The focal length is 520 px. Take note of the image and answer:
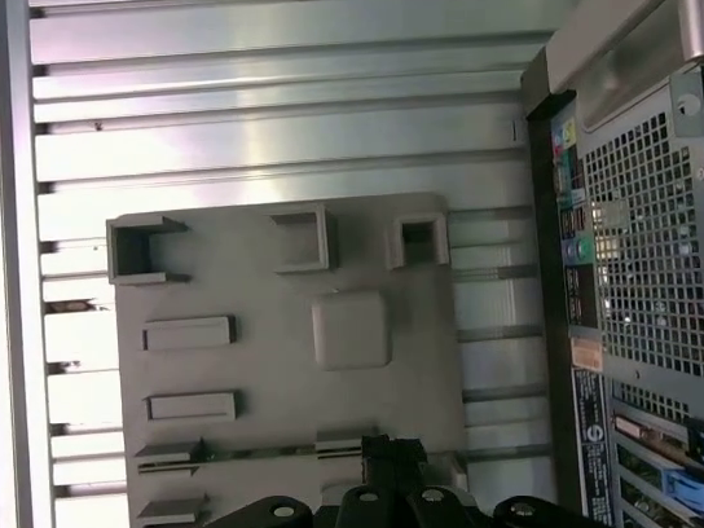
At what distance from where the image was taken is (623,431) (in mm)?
291

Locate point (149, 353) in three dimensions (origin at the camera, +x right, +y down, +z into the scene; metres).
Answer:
(-0.129, 0.057, 0.327)

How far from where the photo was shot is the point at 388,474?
0.133 m

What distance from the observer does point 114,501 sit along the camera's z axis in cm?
33.1

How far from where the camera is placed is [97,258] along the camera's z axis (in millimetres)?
338

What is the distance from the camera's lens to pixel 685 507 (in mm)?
217

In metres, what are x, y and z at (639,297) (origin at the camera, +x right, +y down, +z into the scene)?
(0.138, 0.016, 0.242)

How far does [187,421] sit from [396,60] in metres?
0.270

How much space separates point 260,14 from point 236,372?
0.238 m

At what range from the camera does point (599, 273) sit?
27.7 cm

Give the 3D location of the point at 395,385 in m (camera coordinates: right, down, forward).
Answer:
(0.028, 0.078, 0.329)

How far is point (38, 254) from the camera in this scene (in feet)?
1.108

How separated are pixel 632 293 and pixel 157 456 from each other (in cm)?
27.7

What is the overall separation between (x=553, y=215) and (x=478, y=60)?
117 mm

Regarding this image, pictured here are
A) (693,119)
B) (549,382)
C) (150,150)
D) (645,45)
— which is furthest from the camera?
(150,150)

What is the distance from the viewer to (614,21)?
0.219 metres

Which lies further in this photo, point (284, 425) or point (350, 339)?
point (284, 425)

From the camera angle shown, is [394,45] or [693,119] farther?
[394,45]

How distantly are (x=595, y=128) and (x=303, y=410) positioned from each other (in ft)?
0.781

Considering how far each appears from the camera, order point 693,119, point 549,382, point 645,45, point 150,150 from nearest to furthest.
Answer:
point 693,119
point 645,45
point 549,382
point 150,150

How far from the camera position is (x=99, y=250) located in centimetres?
33.8
